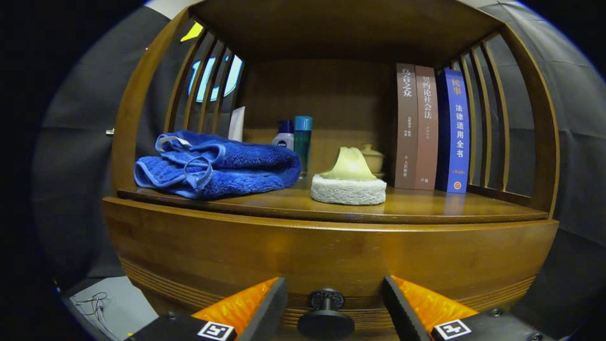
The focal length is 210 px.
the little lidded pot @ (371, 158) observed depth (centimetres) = 39.1
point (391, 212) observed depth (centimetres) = 14.9
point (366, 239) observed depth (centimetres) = 12.4
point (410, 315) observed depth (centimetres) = 6.9
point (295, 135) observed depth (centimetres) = 43.3
